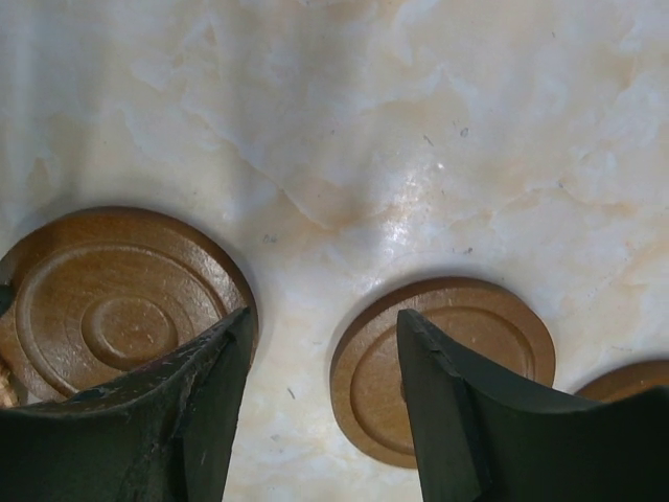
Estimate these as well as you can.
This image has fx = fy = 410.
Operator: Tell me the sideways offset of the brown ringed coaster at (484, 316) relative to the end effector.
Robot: Right 2.8 inches.
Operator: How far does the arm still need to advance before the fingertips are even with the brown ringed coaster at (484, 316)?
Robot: 0.7 inches.
